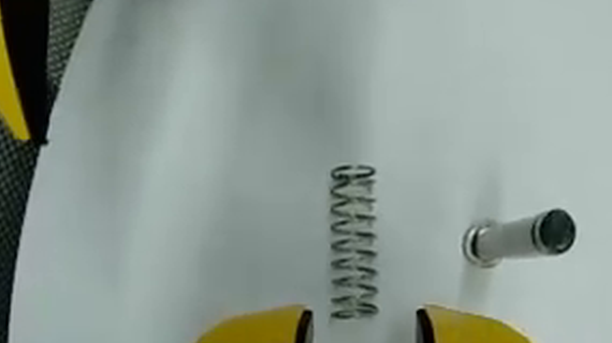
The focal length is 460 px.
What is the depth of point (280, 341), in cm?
8.7
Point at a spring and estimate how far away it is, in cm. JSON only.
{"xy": [353, 181], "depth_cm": 15.7}
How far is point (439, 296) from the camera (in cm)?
14.5
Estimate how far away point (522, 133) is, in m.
0.166
